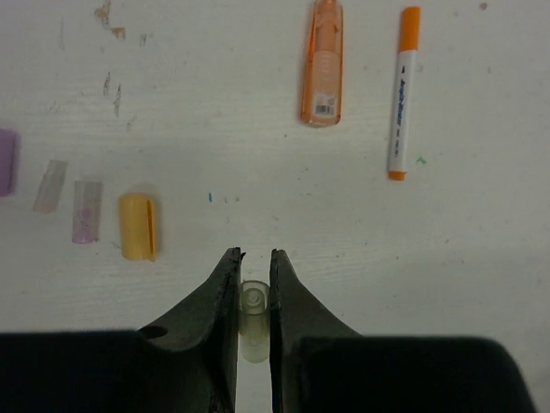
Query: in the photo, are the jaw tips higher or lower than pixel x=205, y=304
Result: higher
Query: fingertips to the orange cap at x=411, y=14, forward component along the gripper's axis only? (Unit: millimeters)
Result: 183 millimeters
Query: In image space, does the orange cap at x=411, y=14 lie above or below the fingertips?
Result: above
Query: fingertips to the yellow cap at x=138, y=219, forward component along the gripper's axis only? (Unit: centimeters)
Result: 5.6 centimeters
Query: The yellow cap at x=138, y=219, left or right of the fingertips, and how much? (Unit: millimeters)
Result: 81 millimeters left
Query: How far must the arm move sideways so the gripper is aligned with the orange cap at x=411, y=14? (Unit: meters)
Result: 0.100 meters right
